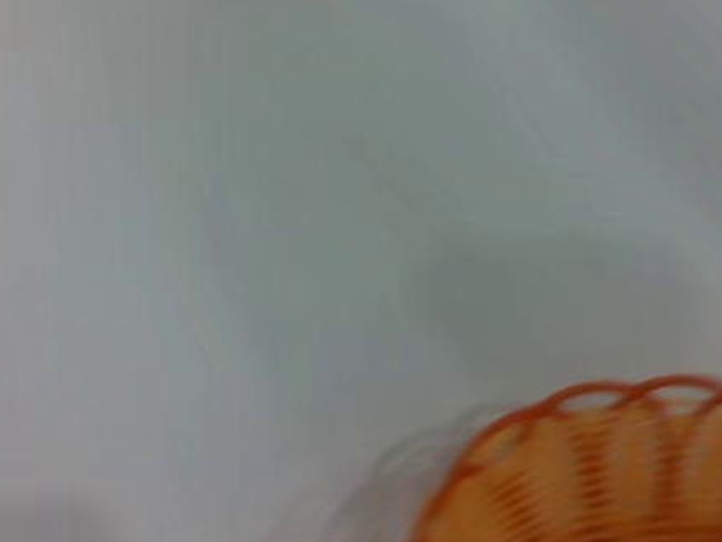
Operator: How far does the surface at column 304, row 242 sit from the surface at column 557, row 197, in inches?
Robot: approximately 3.9 in
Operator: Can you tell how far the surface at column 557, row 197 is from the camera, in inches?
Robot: approximately 14.7 in
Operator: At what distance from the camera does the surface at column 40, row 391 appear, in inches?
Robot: approximately 12.0 in
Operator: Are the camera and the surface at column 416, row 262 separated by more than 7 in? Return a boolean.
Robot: true
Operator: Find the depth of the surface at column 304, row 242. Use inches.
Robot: approximately 13.4 in
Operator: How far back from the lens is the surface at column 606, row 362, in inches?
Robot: approximately 13.5 in
